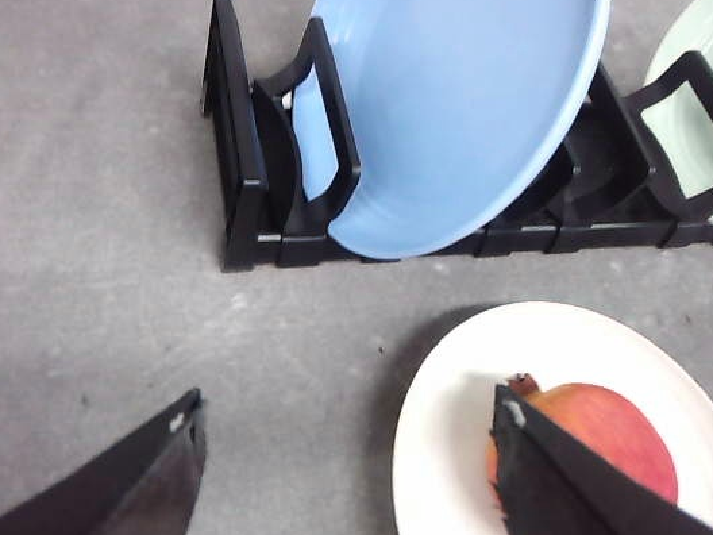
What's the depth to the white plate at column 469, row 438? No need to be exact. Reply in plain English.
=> The camera is 325 mm from the white plate at column 469, row 438.
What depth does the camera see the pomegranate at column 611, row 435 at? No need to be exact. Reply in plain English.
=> It's roughly 259 mm from the lens.
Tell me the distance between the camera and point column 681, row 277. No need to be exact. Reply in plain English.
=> 426 mm, roughly.
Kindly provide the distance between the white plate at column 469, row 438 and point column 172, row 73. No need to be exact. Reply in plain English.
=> I get 280 mm.
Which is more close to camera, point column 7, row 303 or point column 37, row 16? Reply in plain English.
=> Point column 7, row 303, it seems.
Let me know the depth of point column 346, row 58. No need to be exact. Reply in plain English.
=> Around 364 mm.
